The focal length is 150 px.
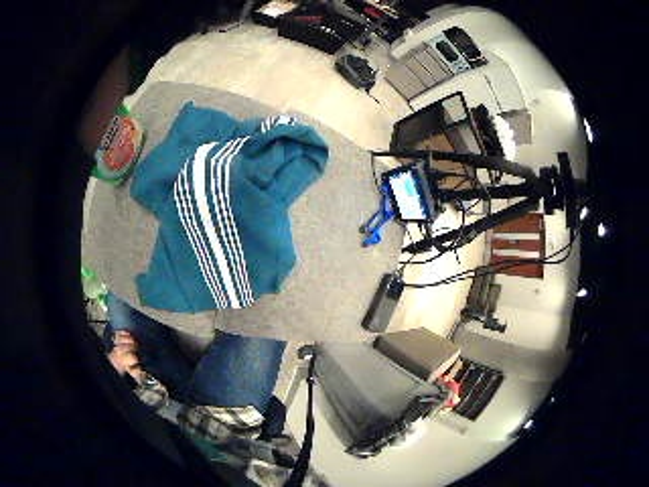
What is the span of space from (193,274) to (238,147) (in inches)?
6.90

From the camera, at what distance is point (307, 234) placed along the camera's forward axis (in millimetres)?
269

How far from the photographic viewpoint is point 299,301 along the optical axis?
26.3 centimetres

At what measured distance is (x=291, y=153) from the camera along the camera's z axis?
204mm

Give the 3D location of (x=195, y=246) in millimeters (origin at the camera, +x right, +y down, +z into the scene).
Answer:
(-160, 14, 145)

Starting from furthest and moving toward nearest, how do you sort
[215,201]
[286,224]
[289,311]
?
[289,311], [286,224], [215,201]

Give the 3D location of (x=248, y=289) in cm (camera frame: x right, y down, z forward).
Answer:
(-11.5, 7.7, 19.5)

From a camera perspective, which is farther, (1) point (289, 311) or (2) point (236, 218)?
(1) point (289, 311)

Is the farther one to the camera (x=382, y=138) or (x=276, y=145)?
(x=382, y=138)

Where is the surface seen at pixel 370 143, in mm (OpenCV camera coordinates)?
(305, -685, 1012)

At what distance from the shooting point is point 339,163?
293mm

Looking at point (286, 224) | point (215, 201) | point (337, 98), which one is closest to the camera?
point (215, 201)

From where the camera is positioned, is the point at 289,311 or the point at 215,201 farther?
the point at 289,311

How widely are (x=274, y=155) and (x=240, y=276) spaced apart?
160 mm

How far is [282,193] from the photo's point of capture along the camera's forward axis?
0.22 m

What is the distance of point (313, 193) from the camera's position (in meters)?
0.27

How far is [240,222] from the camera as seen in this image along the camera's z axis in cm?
14.2

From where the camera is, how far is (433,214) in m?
0.28

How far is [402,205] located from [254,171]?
0.31m

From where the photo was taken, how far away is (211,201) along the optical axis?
12.3cm

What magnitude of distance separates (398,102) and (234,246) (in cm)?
192.6

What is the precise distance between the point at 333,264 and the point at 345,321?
0.14 metres

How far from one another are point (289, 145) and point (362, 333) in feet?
1.40
